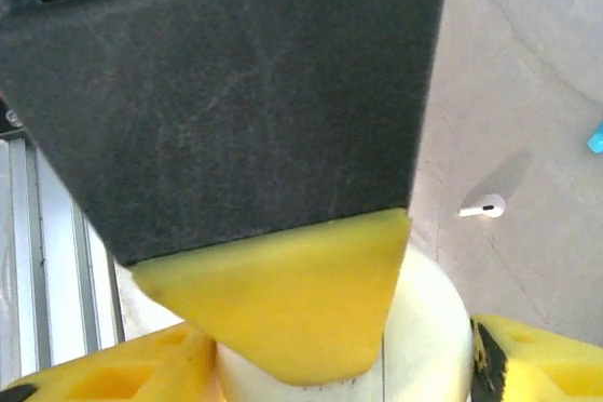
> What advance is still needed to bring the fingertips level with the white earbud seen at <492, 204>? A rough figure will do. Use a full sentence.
Moving straight along its axis, the tool tip reaches the level of the white earbud seen at <492, 204> after 20 cm.
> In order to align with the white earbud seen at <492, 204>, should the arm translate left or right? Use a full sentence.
From the hand's current position, the white earbud seen at <492, 204> is to the right.
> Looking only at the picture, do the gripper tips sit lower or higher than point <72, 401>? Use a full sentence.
In the picture, the gripper tips appear higher than point <72, 401>.
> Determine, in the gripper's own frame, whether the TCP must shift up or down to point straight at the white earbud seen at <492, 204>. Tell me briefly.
It's down in the gripper's frame.
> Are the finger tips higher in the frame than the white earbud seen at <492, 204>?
No.
